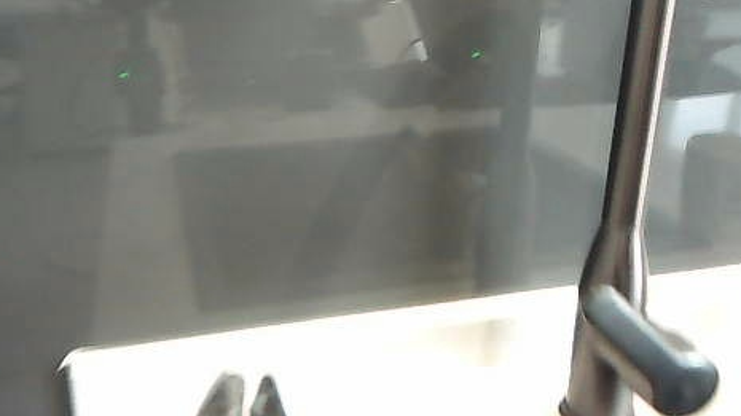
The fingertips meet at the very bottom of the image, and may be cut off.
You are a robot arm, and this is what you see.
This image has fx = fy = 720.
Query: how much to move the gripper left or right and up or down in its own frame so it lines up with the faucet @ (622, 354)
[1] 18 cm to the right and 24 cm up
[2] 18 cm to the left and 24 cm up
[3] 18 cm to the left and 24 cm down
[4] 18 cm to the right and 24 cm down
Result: 4
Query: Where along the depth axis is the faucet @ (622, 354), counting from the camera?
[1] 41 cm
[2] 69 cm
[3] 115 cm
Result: 1
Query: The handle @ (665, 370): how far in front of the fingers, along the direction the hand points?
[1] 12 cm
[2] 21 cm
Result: 2
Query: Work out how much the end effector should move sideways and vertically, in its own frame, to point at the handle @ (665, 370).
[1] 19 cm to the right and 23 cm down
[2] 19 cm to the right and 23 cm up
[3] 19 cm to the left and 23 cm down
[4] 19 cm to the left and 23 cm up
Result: 1
